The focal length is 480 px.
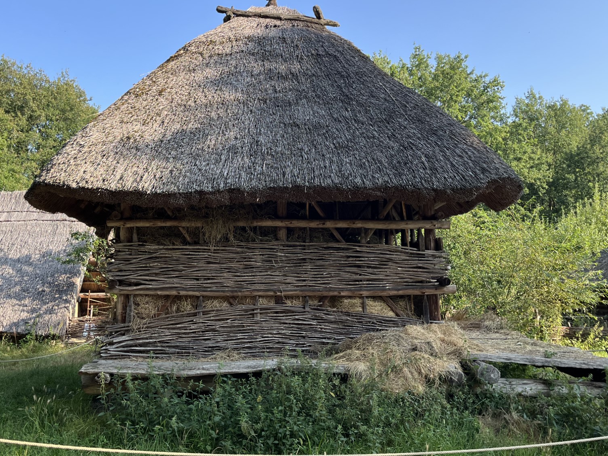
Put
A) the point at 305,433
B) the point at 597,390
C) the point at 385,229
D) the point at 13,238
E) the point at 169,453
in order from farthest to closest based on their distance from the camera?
the point at 13,238, the point at 385,229, the point at 597,390, the point at 305,433, the point at 169,453

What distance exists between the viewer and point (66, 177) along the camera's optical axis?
540 centimetres

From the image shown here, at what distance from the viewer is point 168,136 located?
5.97 meters

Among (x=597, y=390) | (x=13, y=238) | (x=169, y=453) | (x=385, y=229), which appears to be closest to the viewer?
(x=169, y=453)

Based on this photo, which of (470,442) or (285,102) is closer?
(470,442)

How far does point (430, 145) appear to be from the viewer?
5.84 m

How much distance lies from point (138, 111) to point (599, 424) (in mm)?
6286

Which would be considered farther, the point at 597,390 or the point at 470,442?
the point at 597,390

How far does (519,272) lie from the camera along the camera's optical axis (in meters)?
9.43

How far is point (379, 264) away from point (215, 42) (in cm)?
458

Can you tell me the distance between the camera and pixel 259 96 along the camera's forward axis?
650 cm

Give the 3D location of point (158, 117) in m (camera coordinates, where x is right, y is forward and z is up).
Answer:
(-1.92, 6.32, 1.46)

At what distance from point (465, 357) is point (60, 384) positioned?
5.15 metres

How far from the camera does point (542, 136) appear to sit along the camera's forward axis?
27.9 meters

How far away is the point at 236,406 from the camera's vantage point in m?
4.31

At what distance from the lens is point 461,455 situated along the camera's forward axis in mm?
3915

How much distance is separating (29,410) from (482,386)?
4.58m

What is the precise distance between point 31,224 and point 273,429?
11.1 m

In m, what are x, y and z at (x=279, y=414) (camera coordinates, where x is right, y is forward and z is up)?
(-0.21, 4.15, -1.55)

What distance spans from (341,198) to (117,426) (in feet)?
10.2

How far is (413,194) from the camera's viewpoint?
548 cm

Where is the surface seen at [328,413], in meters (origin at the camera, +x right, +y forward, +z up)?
(0.21, 4.27, -1.59)

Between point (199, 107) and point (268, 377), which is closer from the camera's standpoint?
point (268, 377)
